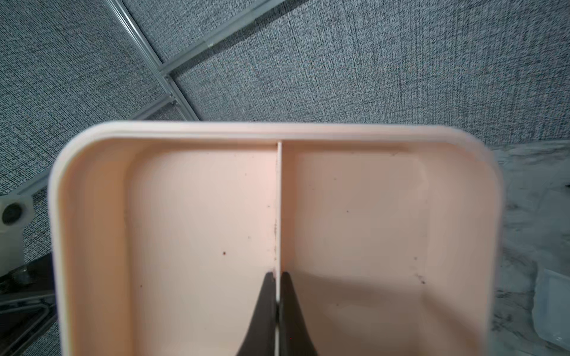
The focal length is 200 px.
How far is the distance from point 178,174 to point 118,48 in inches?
34.16

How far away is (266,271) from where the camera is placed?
11.0cm

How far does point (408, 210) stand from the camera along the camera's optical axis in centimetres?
10.4

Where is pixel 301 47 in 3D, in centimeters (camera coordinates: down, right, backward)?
(-31.4, 6.4, -53.3)

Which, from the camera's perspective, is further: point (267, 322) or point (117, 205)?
point (117, 205)

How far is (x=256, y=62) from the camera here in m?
0.621

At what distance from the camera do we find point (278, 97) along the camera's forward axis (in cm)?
66.3

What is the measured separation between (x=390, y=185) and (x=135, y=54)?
0.944 metres

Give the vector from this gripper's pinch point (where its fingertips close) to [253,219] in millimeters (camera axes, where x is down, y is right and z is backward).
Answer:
(-28, -13, -10)

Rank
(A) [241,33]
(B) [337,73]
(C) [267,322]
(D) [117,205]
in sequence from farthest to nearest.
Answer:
(A) [241,33] → (B) [337,73] → (D) [117,205] → (C) [267,322]

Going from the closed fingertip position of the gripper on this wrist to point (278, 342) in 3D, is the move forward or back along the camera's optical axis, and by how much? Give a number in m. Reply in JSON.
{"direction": "back", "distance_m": 0.023}

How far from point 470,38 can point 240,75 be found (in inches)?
22.70

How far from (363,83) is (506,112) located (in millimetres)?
295

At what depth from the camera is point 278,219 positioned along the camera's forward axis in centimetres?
8.6

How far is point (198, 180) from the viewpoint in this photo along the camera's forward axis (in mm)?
100

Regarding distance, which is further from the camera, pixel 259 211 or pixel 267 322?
pixel 259 211

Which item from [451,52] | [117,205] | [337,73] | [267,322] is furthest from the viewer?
[337,73]

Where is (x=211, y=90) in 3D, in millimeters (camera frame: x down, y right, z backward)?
(-297, -255, -770)

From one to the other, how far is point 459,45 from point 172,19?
2.553 ft

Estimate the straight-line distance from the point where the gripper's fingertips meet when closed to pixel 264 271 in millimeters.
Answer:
17

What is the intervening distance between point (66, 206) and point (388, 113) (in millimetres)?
612

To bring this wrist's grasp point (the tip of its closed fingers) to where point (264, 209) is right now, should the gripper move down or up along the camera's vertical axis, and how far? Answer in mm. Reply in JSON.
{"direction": "up", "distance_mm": 33}

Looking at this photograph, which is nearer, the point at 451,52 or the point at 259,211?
the point at 259,211

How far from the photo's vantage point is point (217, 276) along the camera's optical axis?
108 millimetres

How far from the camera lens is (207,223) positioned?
0.339 ft

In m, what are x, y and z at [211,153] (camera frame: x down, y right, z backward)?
(-0.009, -0.033, -0.099)

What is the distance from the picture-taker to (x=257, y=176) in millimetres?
102
